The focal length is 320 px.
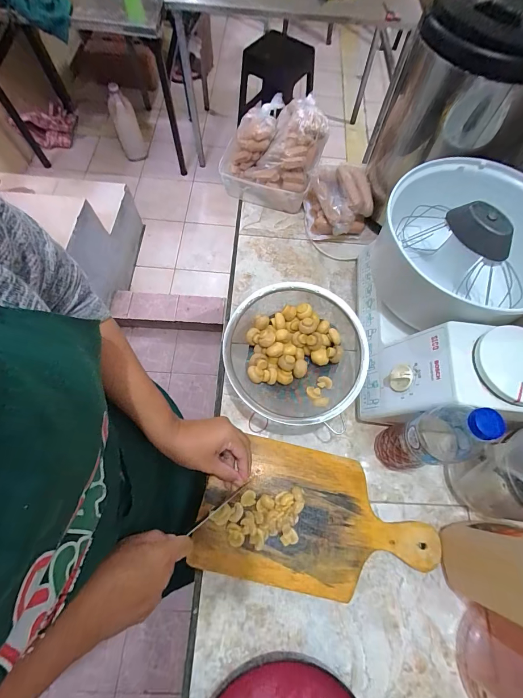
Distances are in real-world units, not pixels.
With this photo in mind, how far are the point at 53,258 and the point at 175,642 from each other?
1.29 m

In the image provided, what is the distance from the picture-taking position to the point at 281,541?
463mm

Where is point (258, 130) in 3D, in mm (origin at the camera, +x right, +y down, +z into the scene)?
(-6, -455, 651)

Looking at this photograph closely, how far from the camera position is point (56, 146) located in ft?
5.99

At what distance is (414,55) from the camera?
0.49 metres

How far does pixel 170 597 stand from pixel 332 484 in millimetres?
955

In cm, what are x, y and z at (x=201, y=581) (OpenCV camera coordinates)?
(-8.1, 31.9, 46.5)

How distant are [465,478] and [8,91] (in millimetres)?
2468

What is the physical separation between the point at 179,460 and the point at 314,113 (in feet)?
2.34

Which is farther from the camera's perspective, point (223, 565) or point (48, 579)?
point (223, 565)

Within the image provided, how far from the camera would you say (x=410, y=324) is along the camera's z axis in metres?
0.49

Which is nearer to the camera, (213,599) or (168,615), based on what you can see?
(213,599)

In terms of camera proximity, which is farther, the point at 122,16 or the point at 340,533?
the point at 122,16

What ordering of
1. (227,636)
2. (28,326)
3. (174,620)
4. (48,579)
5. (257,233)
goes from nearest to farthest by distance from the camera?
(28,326) < (48,579) < (227,636) < (257,233) < (174,620)

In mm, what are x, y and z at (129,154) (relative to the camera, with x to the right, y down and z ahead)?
(-763, -1134, 1849)

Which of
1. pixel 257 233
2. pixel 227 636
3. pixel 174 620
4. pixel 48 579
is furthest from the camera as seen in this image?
pixel 174 620

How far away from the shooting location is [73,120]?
1897 mm

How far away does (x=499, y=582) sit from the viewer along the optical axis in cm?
36.9

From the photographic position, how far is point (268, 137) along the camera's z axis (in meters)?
0.67

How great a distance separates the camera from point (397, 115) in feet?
1.87

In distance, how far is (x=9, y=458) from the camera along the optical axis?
16.9cm

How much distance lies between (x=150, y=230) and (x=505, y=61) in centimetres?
160.7

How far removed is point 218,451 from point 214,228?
1.52m
